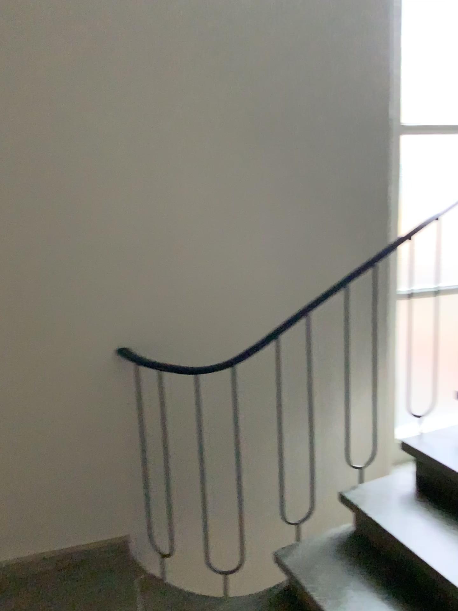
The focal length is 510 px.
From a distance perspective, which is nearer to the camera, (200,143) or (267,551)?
(200,143)

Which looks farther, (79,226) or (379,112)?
(379,112)

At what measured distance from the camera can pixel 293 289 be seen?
228cm

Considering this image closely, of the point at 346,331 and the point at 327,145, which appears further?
the point at 346,331

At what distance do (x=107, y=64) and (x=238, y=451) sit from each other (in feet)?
5.60

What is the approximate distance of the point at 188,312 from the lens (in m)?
2.16

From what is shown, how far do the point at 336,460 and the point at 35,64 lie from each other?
7.08 ft

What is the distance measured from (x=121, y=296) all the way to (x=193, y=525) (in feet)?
3.67

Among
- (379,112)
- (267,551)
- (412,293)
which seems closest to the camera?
(412,293)

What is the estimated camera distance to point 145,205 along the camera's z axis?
203 cm

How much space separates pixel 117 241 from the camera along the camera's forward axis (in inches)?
79.8

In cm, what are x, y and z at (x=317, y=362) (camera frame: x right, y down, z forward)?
(42, 30, 237)

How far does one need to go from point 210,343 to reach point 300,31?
1.35 meters

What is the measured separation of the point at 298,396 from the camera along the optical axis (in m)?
2.37

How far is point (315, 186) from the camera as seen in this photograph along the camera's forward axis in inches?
87.4

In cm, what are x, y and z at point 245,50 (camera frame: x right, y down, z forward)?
(7, -100, 204)

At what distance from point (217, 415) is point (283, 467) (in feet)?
1.45

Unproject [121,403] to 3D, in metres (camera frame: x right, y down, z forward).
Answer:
(-0.45, 0.44, 2.15)

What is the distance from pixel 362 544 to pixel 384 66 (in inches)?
77.9

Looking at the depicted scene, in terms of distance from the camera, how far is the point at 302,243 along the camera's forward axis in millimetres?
2254

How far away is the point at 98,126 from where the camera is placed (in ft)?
6.33

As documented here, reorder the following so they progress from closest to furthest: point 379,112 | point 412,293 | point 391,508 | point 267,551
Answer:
point 391,508 < point 412,293 < point 379,112 < point 267,551

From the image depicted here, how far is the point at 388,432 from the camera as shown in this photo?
7.39 feet
